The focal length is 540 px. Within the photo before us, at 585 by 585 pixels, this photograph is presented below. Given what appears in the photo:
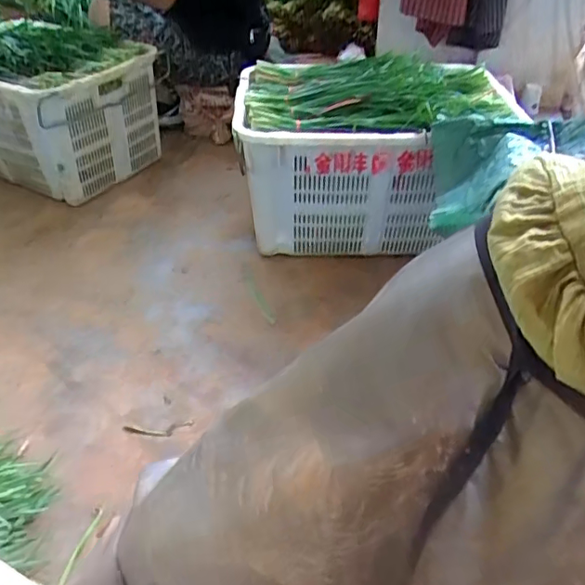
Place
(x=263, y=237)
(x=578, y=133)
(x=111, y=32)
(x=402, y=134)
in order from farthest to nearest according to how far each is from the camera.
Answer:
1. (x=111, y=32)
2. (x=263, y=237)
3. (x=402, y=134)
4. (x=578, y=133)

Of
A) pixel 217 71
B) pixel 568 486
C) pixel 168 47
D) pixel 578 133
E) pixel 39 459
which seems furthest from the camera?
pixel 217 71

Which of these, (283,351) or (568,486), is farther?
(283,351)

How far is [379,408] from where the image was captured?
221 mm

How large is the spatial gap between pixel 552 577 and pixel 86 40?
1741mm

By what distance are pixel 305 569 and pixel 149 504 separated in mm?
121

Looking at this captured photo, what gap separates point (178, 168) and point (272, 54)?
84.4cm

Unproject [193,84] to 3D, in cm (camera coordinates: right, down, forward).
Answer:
(-38.6, -81.0, 209.3)

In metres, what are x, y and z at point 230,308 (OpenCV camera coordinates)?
(-0.148, 0.039, 1.287)

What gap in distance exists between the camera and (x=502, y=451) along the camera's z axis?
19.1 centimetres

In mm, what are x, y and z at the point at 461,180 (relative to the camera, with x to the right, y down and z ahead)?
(363, -241, 1155)

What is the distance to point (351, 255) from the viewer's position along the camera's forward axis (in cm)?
147.6

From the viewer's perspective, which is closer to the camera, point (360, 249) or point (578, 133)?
point (578, 133)

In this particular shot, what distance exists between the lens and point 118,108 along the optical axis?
5.395ft

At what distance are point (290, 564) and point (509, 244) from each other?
0.172 metres

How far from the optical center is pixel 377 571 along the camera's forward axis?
26.1cm

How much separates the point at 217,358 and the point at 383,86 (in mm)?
801

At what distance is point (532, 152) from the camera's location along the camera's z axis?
107.8cm

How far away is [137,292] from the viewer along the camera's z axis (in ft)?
4.365

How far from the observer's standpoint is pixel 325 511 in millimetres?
227

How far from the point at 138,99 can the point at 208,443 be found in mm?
1649

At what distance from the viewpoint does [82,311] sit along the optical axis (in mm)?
1267
